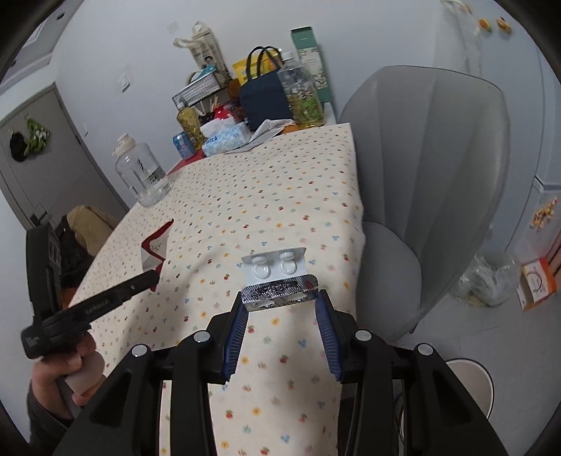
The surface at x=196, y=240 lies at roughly 328 millimeters from the camera.
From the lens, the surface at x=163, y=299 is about 262 millimeters away.
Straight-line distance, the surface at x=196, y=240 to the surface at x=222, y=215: 59 millimeters.
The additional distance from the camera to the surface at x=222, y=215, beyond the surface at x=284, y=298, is 220 millimeters.
